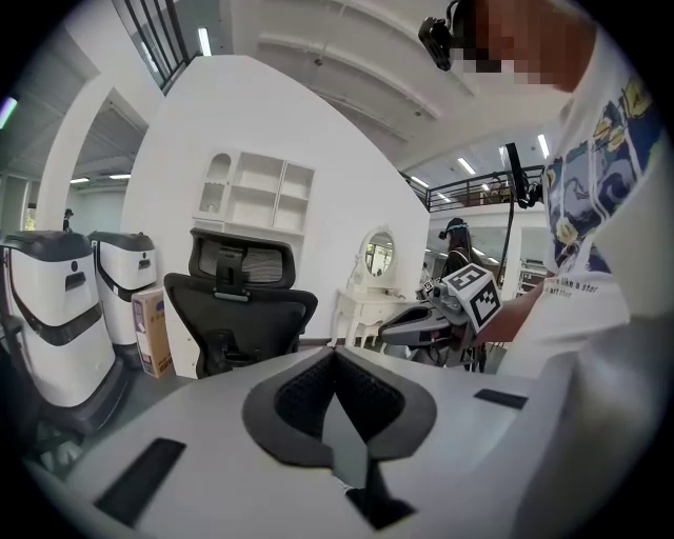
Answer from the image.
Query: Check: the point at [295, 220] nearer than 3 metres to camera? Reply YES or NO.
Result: YES.
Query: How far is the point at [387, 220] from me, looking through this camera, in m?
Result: Approx. 1.932 metres.
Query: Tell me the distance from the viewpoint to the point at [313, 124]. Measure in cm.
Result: Approx. 138.9 centimetres.
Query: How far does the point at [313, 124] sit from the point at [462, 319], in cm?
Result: Approx. 210.4 centimetres.
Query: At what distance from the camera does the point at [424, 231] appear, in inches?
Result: Approx. 87.9 inches.
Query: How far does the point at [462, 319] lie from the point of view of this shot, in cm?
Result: Approx. 17.7 centimetres.
